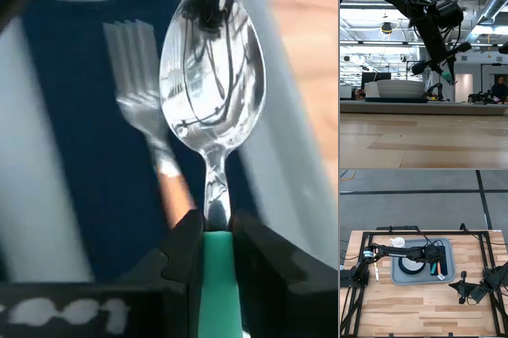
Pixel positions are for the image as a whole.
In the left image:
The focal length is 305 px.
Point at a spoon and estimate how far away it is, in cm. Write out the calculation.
Pixel: (212, 69)
Edges: (164, 115), (259, 115)
Size in the image = 259 - 164 = 95 px
Physical size ≈ 3.5 cm
Depth = focal length · physical size / size in the image = 305 · 3.5 / 95 = 11.2 cm
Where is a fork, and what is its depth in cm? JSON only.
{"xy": [138, 72], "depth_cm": 19.8}
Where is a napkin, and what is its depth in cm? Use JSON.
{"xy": [93, 178], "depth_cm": 17.8}
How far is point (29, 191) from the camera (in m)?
0.168
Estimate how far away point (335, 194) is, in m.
0.258
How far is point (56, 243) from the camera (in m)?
0.170
